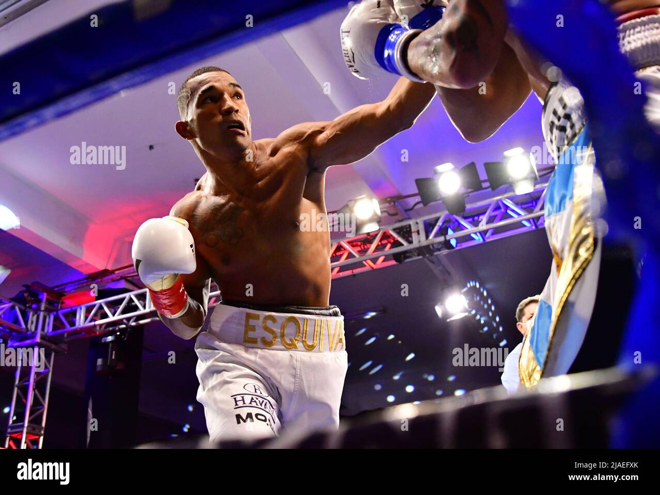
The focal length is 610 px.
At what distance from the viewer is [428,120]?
17.3 feet

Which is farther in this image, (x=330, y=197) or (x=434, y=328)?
(x=434, y=328)

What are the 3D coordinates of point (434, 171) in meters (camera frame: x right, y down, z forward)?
(0.98, -0.72, 5.73)

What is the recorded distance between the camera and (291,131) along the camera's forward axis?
6.94 feet

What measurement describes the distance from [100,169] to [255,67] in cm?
204

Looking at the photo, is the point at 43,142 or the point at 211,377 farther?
the point at 43,142

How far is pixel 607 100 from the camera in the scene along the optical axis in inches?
29.6

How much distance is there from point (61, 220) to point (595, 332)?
21.7ft

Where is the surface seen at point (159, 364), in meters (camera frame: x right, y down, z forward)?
(-2.54, 1.75, 9.05)

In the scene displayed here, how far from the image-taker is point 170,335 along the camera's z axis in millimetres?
8218

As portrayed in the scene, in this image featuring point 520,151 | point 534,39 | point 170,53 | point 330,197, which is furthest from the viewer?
point 330,197

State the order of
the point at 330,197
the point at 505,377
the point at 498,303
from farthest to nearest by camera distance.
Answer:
the point at 498,303, the point at 330,197, the point at 505,377

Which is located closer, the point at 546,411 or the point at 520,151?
the point at 546,411

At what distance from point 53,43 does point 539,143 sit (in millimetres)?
4704

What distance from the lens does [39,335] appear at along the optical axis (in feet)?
20.4

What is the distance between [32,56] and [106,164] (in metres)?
4.23

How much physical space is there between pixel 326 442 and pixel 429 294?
6.94m

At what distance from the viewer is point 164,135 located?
548 cm

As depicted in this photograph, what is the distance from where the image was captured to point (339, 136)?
200 centimetres

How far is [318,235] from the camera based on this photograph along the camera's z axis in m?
1.98

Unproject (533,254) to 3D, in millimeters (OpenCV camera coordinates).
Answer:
(2275, 78, 6817)

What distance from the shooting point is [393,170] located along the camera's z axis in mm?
5799

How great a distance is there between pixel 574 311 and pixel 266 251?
4.05ft
